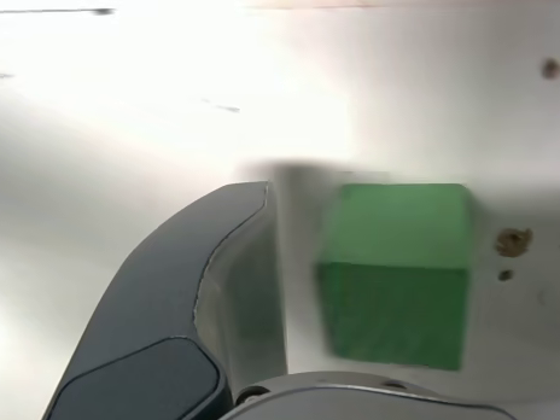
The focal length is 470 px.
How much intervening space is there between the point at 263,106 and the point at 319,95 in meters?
0.02

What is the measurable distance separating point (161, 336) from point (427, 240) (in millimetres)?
76

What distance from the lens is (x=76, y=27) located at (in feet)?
0.49

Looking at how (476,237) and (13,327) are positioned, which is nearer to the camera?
(476,237)

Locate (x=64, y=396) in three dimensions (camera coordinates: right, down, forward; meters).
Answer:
(-0.032, 0.027, 0.067)

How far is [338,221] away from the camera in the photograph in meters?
0.14

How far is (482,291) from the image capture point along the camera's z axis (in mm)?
165

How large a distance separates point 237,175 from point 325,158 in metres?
0.03

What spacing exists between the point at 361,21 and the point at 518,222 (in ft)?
0.26

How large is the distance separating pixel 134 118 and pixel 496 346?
0.518ft

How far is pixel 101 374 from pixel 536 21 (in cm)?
12.3

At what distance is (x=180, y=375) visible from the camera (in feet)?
0.22

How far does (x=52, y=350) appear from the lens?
27.4cm

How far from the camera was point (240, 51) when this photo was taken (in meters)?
0.14

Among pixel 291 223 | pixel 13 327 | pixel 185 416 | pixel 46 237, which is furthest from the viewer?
pixel 13 327

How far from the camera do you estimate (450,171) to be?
14.4 cm

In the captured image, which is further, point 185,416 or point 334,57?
point 334,57

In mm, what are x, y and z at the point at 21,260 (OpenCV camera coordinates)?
(-128, 25, 229)

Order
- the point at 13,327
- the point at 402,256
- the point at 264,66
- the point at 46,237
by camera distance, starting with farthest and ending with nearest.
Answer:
the point at 13,327, the point at 46,237, the point at 264,66, the point at 402,256

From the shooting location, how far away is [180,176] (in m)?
0.17

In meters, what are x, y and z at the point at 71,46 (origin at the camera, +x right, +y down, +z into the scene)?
(-0.068, -0.053, 0.153)

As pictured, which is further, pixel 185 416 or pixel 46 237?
pixel 46 237

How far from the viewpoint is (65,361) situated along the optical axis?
0.28m
